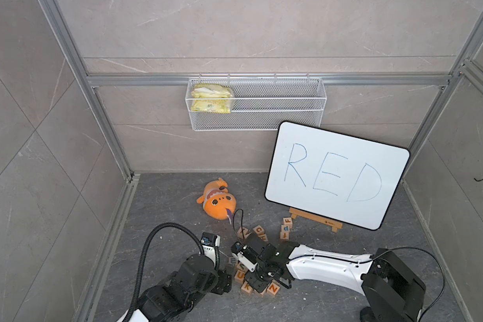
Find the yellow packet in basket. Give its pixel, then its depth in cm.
(214, 99), 89.4 cm
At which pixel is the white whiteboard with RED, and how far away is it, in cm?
(313, 171), 97.3 cm
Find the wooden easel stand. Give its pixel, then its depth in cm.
(335, 225), 101.0 cm
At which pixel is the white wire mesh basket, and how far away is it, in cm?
(228, 102), 89.4 cm
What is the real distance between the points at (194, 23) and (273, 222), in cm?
68.8
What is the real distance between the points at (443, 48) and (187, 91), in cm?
80.4
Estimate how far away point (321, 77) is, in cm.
92.3
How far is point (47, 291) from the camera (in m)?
0.764
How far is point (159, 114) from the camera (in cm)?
105.0
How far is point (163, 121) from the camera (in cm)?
107.5
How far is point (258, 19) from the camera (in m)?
0.811
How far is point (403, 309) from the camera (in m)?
0.488
